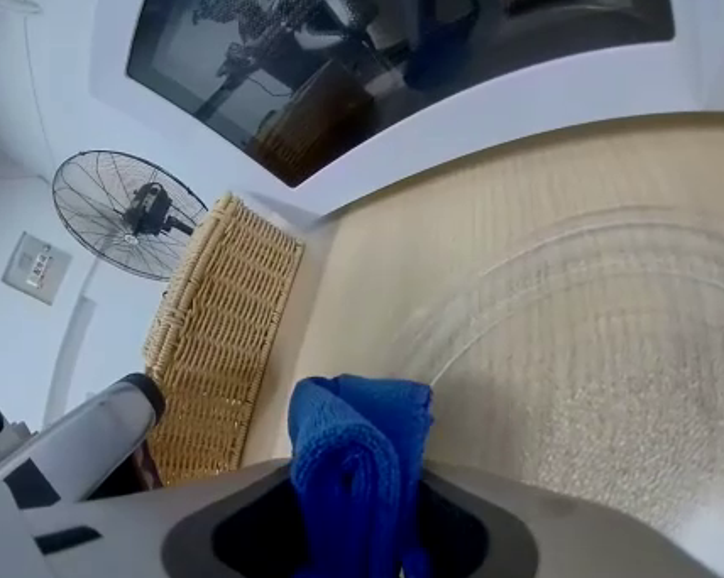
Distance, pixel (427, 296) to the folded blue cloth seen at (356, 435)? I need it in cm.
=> Close to 9.2cm.
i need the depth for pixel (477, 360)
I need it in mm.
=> Depth: 105mm.
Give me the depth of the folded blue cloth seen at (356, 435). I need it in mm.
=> Roughly 70mm.
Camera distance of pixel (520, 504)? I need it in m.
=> Pixel (520, 504) sits about 0.052m away.
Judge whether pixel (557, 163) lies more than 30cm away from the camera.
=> No
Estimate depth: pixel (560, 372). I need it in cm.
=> Approximately 8.1cm.
